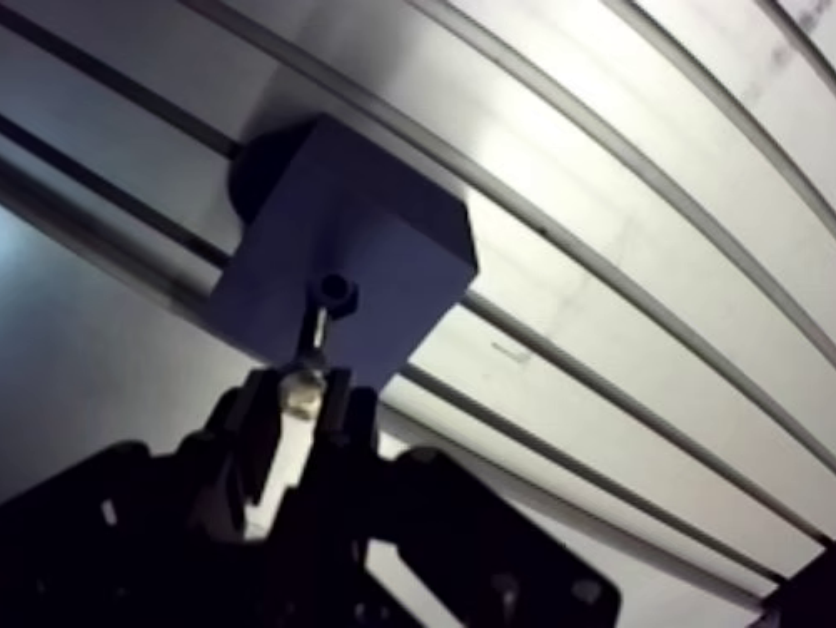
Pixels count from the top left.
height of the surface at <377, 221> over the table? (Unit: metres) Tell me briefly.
Measured up from the table, the surface at <377, 221> is at 0.070 m.
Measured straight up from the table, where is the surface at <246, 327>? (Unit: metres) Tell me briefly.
Measured up from the table, the surface at <246, 327> is at 0.071 m.
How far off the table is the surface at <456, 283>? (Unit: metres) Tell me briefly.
Relative to the table, the height of the surface at <456, 283> is 0.070 m.
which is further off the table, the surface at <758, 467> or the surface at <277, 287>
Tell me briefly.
The one that's higher is the surface at <277, 287>.
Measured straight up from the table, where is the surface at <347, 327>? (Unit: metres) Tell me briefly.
Measured up from the table, the surface at <347, 327> is at 0.071 m.
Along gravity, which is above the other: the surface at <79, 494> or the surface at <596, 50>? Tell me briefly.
The one that's higher is the surface at <79, 494>.
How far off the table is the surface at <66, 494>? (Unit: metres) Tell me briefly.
Measured up from the table, the surface at <66, 494> is at 0.188 m.
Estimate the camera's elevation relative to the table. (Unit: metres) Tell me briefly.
The lens's height over the table is 0.268 m.
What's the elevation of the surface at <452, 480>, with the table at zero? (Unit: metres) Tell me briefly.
Relative to the table, the height of the surface at <452, 480> is 0.175 m.
